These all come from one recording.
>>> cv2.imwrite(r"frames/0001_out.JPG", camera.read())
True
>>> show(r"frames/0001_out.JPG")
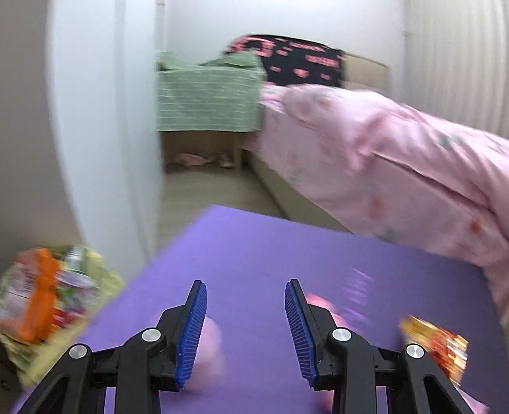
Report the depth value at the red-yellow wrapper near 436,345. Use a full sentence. The red-yellow wrapper near 436,345 is at a depth of 0.181 metres.
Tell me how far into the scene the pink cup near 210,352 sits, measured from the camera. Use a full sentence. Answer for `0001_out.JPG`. In camera coordinates, the pink cup near 210,352 has a depth of 0.161 metres.
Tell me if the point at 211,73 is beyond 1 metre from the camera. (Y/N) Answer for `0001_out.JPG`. Y
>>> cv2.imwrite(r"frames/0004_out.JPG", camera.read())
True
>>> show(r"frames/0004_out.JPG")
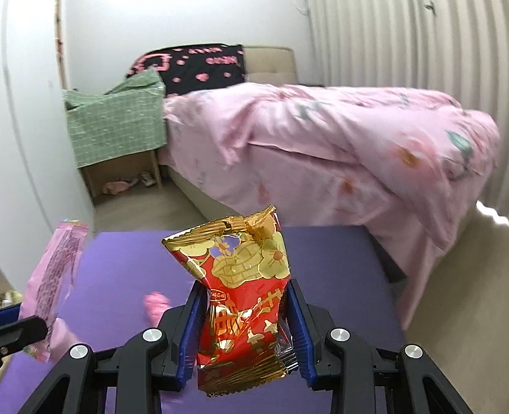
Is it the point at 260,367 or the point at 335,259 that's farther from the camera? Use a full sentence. Seen from the camera, of the point at 260,367 and the point at 335,259 the further one is the point at 335,259.
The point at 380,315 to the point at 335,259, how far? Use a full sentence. The estimated distance from the point at 335,259 to the point at 380,315 is 0.117 metres.
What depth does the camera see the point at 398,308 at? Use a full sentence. In camera coordinates, the point at 398,308 has a depth of 0.485 metres.
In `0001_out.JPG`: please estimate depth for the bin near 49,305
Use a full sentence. The range from the camera to the bin near 49,305 is 0.215 metres.
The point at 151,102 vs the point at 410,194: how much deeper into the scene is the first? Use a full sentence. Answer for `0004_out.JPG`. The distance from the camera to the point at 151,102 exceeds that to the point at 410,194 by 1.208 metres.
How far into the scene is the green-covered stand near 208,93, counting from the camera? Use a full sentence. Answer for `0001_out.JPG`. The camera depth at the green-covered stand near 208,93 is 1.565 metres.
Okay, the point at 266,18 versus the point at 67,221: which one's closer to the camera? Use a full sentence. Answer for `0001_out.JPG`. The nearer to the camera, of the point at 266,18 and the point at 67,221, is the point at 67,221.
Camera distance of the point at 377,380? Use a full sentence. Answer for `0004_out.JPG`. The camera's distance to the point at 377,380 comes out to 0.060 metres.
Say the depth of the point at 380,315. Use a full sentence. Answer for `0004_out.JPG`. The camera sees the point at 380,315 at a depth of 0.263 metres.
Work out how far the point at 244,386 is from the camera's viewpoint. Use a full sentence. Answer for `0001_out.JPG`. In camera coordinates, the point at 244,386 has a depth of 0.188 metres.
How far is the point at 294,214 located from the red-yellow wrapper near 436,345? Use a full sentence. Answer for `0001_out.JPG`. Taking depth into account, the point at 294,214 and the red-yellow wrapper near 436,345 are 1.056 metres apart.
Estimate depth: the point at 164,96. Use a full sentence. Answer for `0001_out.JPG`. The distance between the lens and the point at 164,96 is 1.493 metres.
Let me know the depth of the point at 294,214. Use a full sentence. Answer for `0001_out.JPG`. The camera's distance to the point at 294,214 comes out to 1.232 metres.
